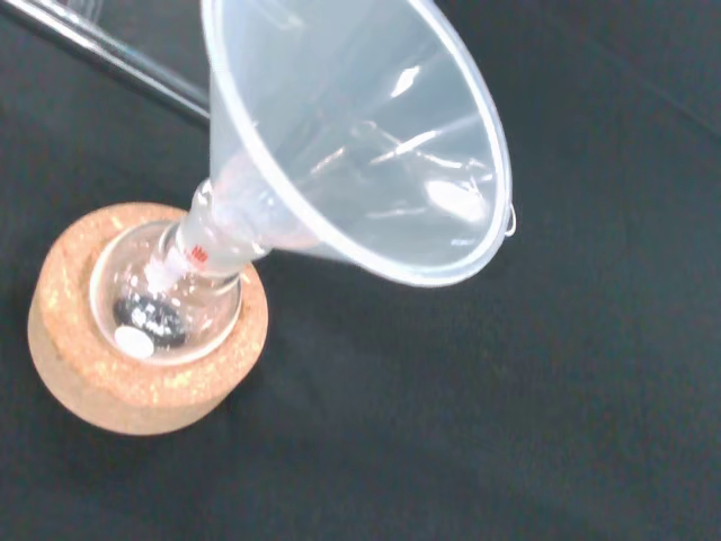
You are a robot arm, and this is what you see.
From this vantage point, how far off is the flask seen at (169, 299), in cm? 22.2 cm.
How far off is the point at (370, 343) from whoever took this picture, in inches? 12.2 in.
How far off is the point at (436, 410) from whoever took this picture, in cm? 31.2 cm.
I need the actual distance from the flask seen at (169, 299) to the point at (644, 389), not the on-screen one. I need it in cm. 28.8 cm.
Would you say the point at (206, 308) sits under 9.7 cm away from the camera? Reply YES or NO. NO.
